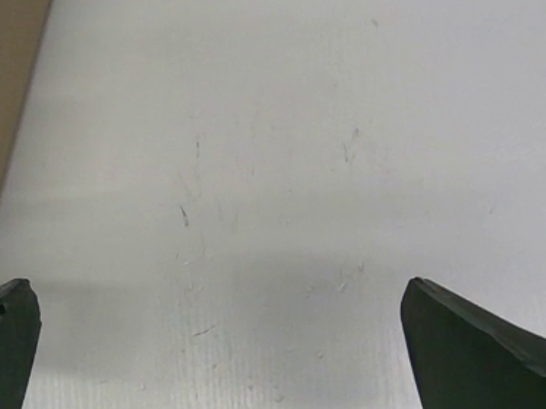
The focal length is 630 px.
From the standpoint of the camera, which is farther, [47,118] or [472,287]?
[47,118]

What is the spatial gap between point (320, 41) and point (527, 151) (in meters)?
0.134

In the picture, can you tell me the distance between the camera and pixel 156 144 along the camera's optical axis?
0.378m

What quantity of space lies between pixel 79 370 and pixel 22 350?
239mm

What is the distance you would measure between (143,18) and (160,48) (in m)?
0.025

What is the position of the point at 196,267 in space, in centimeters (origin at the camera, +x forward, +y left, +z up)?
(36.2, 4.5, -3.7)

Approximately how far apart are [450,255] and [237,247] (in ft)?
0.389

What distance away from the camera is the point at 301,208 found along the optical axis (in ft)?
1.193

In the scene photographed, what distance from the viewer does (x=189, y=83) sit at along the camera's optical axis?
1.260ft

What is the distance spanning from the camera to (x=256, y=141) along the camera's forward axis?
374 millimetres

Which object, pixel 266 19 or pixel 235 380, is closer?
pixel 235 380

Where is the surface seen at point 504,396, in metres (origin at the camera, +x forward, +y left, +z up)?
(0.100, -0.036, -0.030)

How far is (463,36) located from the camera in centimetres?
37.5

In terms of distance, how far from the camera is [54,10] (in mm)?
401

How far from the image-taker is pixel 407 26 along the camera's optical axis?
379 millimetres

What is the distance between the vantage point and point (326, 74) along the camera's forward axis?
37.8 cm

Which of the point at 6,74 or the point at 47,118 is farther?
the point at 47,118

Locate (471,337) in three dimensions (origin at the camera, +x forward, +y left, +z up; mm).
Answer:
(112, -34, -23)

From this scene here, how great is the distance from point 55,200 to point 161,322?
10.1cm

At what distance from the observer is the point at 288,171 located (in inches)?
14.50

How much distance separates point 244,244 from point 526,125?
17.2 cm
